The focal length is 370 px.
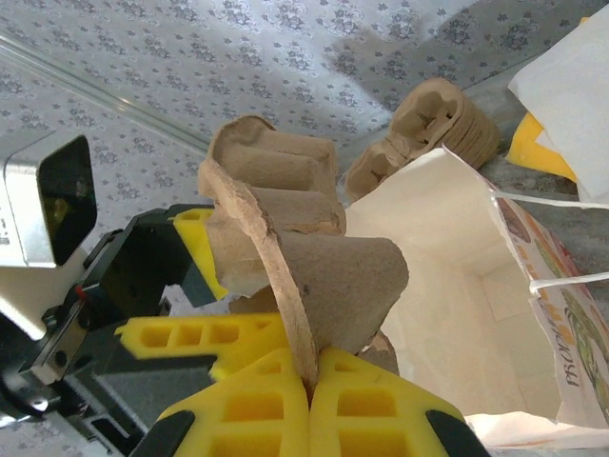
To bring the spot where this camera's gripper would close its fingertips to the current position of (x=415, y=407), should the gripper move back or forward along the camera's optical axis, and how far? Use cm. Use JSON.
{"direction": "back", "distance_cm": 3.0}

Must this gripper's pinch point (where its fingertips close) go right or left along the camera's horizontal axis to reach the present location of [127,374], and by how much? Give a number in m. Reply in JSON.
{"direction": "left", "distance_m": 0.055}

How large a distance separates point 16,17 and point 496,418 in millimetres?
896

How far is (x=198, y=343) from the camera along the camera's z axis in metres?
0.127

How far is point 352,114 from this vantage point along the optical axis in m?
0.777

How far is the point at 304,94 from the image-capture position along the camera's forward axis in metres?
0.742

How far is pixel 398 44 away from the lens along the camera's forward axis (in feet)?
1.970

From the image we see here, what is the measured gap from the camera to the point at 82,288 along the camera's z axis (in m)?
0.159

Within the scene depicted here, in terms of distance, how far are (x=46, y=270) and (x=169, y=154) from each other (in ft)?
2.547

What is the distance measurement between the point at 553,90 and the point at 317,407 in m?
0.523

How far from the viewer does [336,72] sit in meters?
0.675

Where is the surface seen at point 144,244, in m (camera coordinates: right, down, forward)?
(-0.088, 0.008, 0.202)

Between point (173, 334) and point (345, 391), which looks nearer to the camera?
point (345, 391)

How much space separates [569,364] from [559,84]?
377 millimetres

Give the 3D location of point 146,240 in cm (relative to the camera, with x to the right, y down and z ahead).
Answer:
(-8.8, 0.6, 20.3)

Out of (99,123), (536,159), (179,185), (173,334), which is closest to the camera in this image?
(173,334)

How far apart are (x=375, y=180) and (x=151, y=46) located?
474 millimetres

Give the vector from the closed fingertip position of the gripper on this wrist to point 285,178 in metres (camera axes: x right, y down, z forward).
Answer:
(-0.008, -0.054, 0.042)

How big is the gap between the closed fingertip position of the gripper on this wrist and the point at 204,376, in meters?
0.039

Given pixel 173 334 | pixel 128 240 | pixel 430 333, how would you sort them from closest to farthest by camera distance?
pixel 173 334
pixel 128 240
pixel 430 333

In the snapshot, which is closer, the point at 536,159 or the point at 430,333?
the point at 430,333

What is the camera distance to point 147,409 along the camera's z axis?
118 millimetres

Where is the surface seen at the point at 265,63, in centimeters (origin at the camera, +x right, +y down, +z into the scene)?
(-7.3, -30.3, 67.8)

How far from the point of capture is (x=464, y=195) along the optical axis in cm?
34.4

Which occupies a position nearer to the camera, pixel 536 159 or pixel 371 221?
pixel 371 221

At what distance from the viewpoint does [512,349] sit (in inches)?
16.31

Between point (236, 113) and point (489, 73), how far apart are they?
20.01 inches
